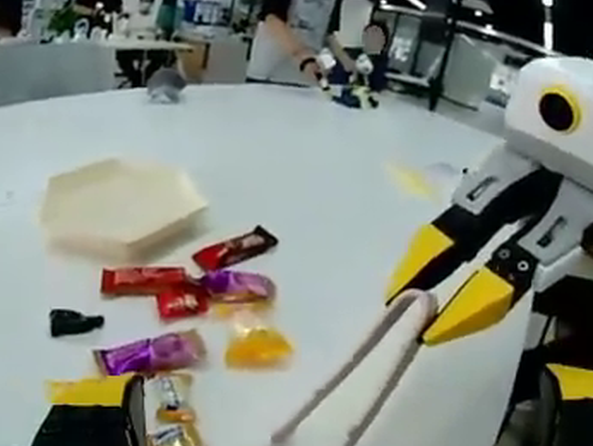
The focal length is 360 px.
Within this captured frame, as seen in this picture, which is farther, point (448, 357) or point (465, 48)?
point (465, 48)

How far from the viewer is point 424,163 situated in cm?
84.8

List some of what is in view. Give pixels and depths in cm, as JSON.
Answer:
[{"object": "sweets", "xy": [189, 309], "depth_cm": 29.8}, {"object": "container", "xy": [120, 206], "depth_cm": 41.9}]

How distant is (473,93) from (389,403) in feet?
19.063

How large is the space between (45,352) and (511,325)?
1.519 feet

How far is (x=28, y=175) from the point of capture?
0.447 metres

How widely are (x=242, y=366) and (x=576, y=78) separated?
29.4cm

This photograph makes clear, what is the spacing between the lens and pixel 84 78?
3.668ft

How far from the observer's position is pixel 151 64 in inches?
145.64

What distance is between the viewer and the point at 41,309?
25.9 centimetres

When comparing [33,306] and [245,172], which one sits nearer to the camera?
[33,306]

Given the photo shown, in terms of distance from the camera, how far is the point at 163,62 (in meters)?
3.676

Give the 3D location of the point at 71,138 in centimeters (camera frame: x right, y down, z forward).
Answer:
(-44.6, -15.8, 59.9)

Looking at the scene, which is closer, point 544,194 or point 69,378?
point 544,194

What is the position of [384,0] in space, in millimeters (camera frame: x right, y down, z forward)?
(1310, -3488, 4822)

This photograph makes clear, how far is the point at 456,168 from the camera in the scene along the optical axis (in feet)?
2.863

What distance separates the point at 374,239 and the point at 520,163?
291 mm

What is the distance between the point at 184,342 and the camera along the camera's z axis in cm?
25.7
